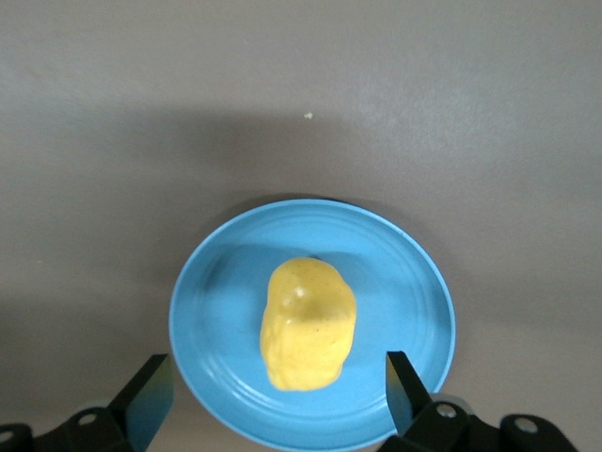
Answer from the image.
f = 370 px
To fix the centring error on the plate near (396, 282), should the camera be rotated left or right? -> right
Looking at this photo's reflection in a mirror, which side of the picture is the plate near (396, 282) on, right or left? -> left
